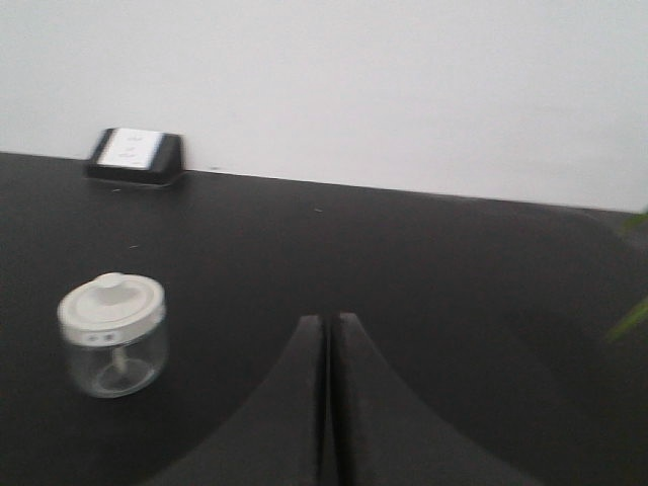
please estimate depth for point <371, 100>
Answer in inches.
about 33.6 inches

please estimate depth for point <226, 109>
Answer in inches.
about 35.5 inches

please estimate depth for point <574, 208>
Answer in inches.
about 34.6 inches

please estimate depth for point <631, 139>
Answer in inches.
about 32.5 inches

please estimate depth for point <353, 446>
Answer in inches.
about 3.2 inches

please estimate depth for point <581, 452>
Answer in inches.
about 16.2 inches

